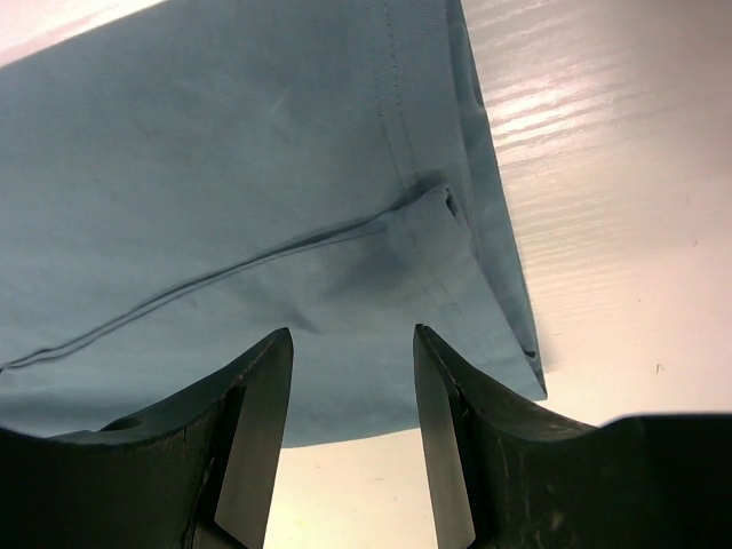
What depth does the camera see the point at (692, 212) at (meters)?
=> Depth: 0.167 meters.
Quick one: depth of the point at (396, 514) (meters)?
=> 0.335 meters.
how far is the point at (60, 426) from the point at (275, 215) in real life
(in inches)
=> That's roughly 9.1 inches.
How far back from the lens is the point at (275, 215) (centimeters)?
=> About 18.2 centimeters.
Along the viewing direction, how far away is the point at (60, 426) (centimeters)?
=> It's roughly 29.0 centimeters from the lens.
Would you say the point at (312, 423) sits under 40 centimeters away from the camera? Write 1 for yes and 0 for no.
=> 1
